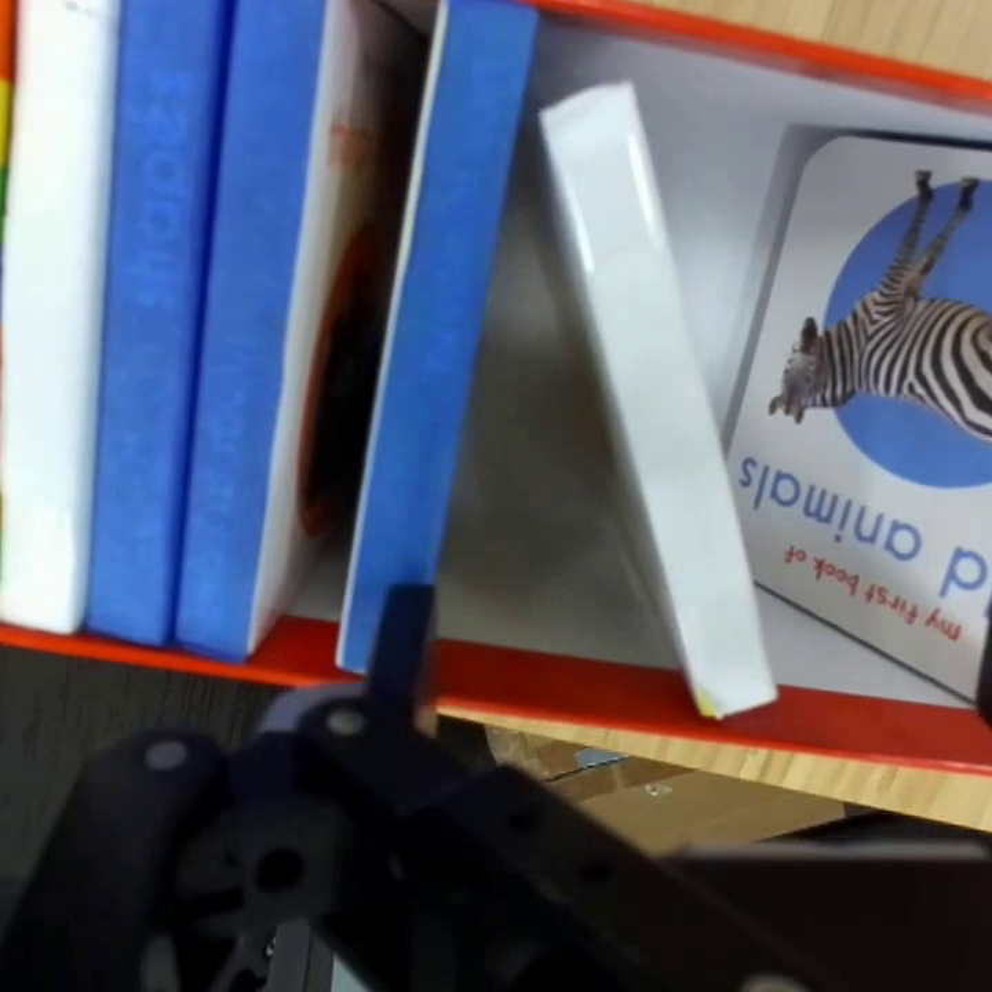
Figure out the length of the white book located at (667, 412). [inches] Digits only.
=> 4
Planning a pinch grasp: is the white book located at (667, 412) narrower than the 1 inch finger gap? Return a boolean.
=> True
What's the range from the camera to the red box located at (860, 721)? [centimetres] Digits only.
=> 18
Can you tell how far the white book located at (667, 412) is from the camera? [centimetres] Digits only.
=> 15
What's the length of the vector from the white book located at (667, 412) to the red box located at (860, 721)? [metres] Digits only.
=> 0.07
